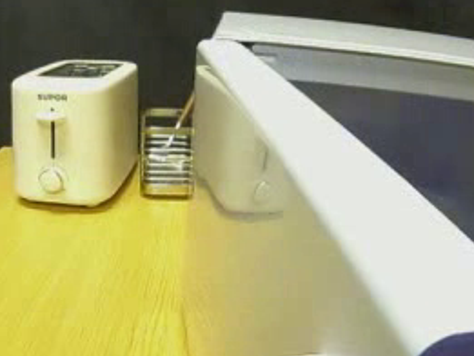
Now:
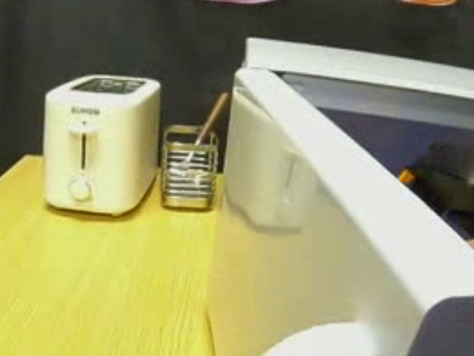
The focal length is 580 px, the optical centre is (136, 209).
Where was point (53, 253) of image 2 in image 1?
[23, 248]
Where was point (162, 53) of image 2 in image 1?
[141, 35]
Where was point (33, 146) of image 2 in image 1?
[5, 136]
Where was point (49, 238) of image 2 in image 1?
[20, 233]
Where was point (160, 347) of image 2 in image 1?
[131, 348]
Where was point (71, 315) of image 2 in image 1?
[37, 314]
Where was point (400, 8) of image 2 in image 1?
out of view
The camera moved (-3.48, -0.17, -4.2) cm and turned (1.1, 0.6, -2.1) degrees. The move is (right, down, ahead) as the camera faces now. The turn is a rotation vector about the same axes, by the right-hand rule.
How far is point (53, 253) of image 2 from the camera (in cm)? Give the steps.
Match in image 1: (23, 248)
Lens distortion: too large to triangulate
Depth ≈ 65.3 cm
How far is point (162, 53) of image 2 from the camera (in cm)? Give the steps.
Match in image 1: (141, 35)
Lens distortion: too large to triangulate
Depth ≈ 90.9 cm
